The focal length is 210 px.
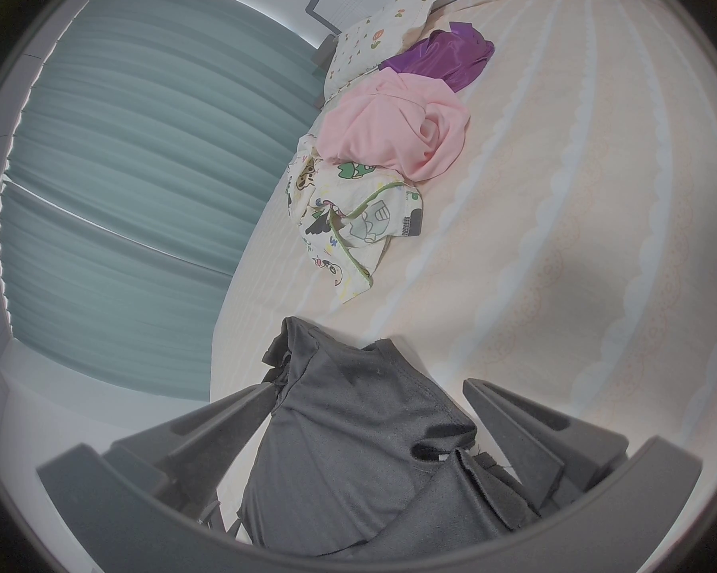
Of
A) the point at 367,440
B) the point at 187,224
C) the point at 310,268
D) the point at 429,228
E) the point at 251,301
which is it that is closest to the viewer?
the point at 367,440

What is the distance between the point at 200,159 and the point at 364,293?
1.47 meters

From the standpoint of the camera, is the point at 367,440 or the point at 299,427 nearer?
the point at 367,440

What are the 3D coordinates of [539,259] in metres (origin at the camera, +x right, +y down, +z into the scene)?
(0.119, -0.017, 0.108)

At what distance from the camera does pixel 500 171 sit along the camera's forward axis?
0.464 feet

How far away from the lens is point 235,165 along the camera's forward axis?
1.10 meters

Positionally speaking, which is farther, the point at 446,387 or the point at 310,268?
the point at 310,268

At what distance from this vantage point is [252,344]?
0.46m

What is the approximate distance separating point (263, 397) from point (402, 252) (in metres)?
0.17

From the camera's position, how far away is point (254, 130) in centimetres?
104.1

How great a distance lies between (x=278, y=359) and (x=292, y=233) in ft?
0.97

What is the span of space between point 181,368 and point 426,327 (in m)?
2.42

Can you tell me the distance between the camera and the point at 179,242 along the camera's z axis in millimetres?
1129

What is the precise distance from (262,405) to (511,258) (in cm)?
17.0

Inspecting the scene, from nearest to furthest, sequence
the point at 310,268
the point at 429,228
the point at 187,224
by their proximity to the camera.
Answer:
the point at 429,228 → the point at 310,268 → the point at 187,224

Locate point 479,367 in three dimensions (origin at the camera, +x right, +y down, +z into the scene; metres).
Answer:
(0.080, 0.054, 0.119)

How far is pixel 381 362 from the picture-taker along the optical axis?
15.5 cm

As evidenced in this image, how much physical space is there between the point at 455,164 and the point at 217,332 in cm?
129.4

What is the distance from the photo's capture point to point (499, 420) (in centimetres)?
5.9

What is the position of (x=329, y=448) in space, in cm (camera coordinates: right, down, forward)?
(-3.1, 17.0, 18.4)

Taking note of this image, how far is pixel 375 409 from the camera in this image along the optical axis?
0.523 ft

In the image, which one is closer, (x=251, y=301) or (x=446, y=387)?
(x=446, y=387)

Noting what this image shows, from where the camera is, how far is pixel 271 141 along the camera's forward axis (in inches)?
44.49
